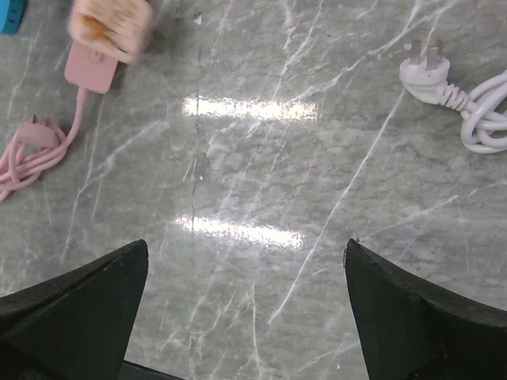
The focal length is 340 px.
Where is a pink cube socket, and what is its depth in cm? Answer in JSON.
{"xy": [111, 26], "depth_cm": 31.0}
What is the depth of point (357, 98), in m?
0.309
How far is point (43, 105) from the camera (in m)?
0.425
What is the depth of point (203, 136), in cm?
36.3
